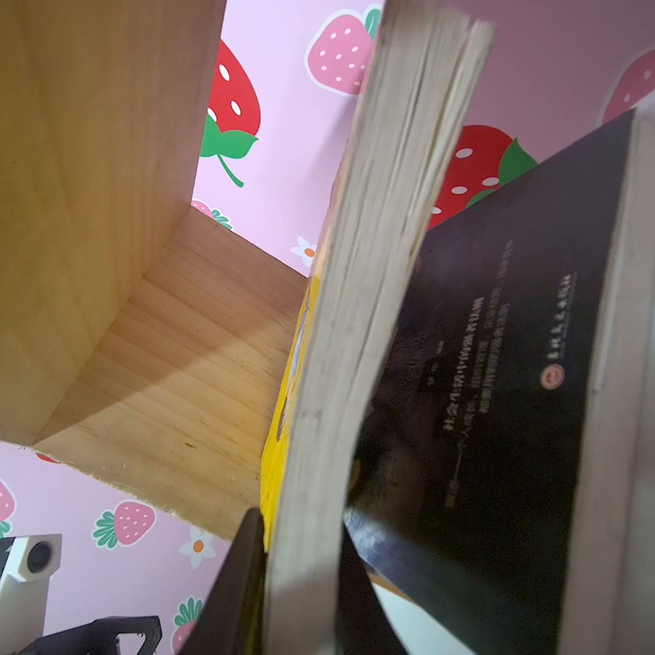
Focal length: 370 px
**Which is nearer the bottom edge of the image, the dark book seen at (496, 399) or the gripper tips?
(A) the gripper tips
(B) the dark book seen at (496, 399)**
(A)

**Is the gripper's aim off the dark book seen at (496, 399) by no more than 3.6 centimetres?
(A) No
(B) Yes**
(A)

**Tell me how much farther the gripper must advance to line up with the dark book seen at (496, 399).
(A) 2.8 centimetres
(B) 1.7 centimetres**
(A)

